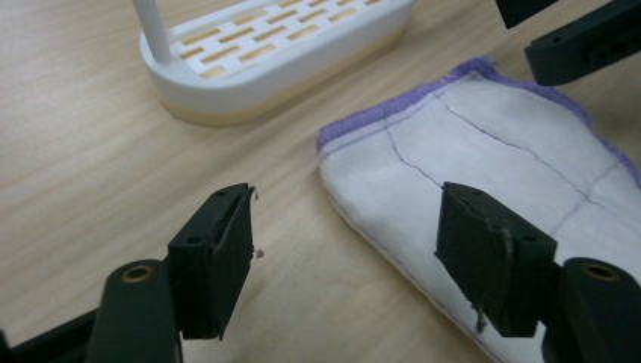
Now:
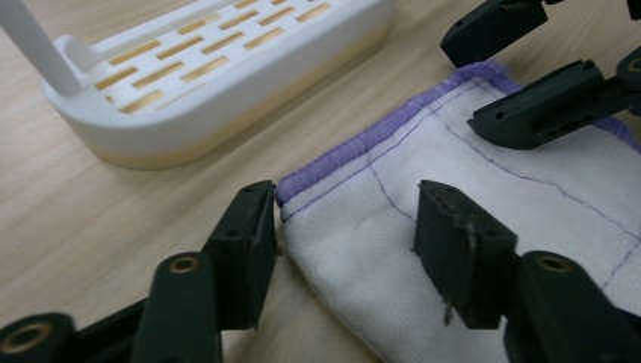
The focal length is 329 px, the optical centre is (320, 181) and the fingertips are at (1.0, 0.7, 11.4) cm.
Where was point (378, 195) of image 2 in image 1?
[390, 150]
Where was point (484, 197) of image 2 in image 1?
[475, 159]
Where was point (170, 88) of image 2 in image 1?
[230, 65]
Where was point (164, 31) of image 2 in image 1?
[223, 21]
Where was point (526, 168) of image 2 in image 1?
[512, 136]
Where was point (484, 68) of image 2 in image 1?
[479, 62]
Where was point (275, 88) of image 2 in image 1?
[312, 71]
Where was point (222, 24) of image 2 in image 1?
[269, 19]
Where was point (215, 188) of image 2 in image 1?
[262, 144]
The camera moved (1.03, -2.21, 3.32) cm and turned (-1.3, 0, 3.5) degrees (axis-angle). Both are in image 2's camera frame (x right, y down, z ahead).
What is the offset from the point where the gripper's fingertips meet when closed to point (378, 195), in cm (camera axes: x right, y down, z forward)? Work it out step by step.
In image 1: (390, 150)
Lens distortion: small
Without the rotation = (390, 150) rotated by (1.3, 0, -3.5) degrees = (388, 138)
Shift in y = 138 - 195 = -57 px
Pixels from centre = 138 - 181 = -43 px
Depth = (focal length * move down - pixels from centre * move ahead) / shift = (329 * (-2.21) - (-43) * 3.32) / (-57) = (-727.09 - (-142.76)) / (-57) = -584.33 / (-57) = 10.3 cm
Right of the camera = (x - centre x) * depth / focal length = (378 - 320) * 10.3 / 329 = 1.8 cm
Down from the camera = (y - centre y) * depth / focal length = (195 - 181) * 10.3 / 329 = 0.4 cm
Offset = (right, down, depth) - fingertips = (1.8, 0.4, 10.3) - (1.0, 0.7, 11.4) = (0.8, -0.3, -1.1) cm
Would the fingertips close on that exact spot? yes
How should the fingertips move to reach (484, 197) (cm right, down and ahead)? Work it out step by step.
In image 1: (475, 159)
Lens distortion: small
Without the rotation = (475, 159) rotated by (1.3, 0, -3.5) degrees = (473, 142)
Shift in y = 142 - 197 = -55 px
Pixels from centre = 142 - 181 = -39 px
Depth = (focal length * move down - pixels from centre * move ahead) / shift = (329 * (-2.21) - (-39) * 3.32) / (-55) = (-727.09 - (-129.48)) / (-55) = -597.61 / (-55) = 10.9 cm
Right of the camera = (x - centre x) * depth / focal length = (484 - 320) * 10.9 / 329 = 5.4 cm
Down from the camera = (y - centre y) * depth / focal length = (197 - 181) * 10.9 / 329 = 0.5 cm
Offset = (right, down, depth) - fingertips = (5.4, 0.5, 10.9) - (1.0, 0.7, 11.4) = (4.4, -0.2, -0.5) cm
Would the fingertips close on that exact spot? maybe
